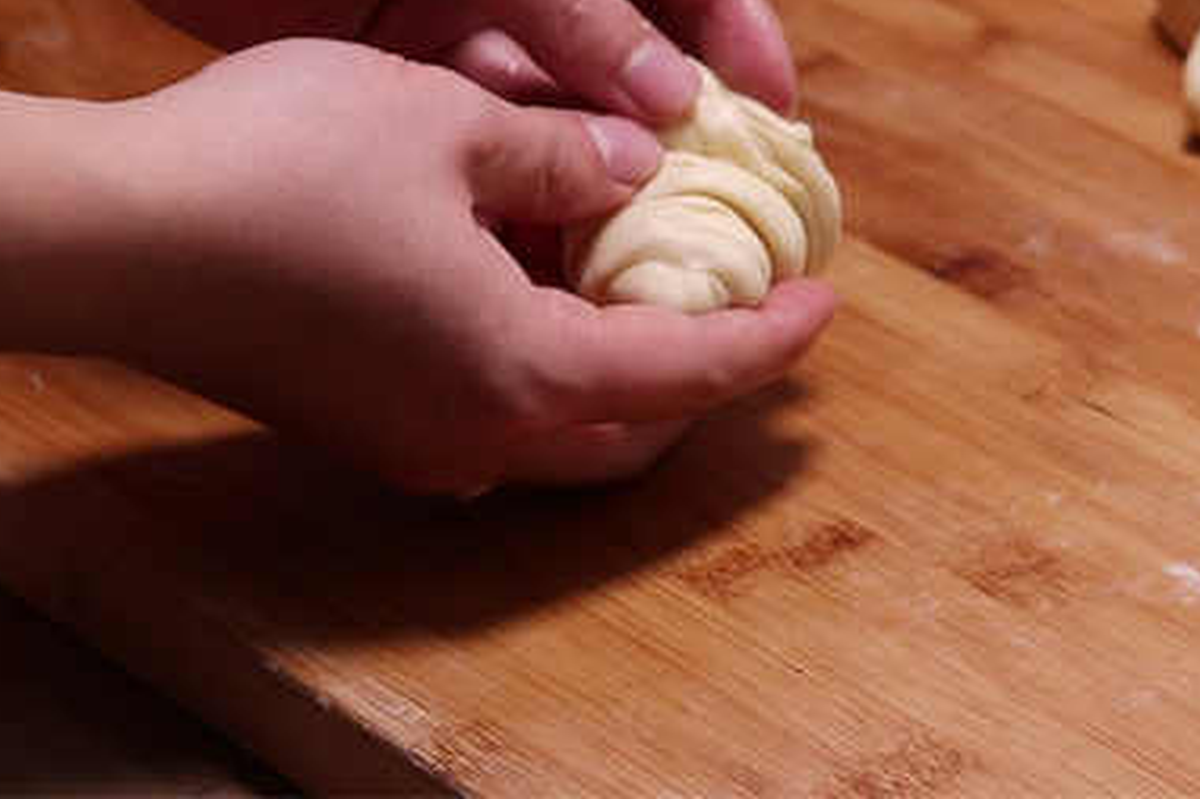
> distance from the raw dough piece near x=712, y=213 to point x=888, y=516 (millimetres)? Leave out the unit.
78
> Please estimate how far point x=1008, y=481 lies from point x=1106, y=639. In millimetres, please. Leave out the unit.
51
> Is the gap between the camera and the raw dough piece near x=712, y=213 smaller than 1000 mm? Yes or no?
Yes
> What's the distance from my viewpoint to point x=1106, y=639 (millimetres)? Leave out the unit.
643
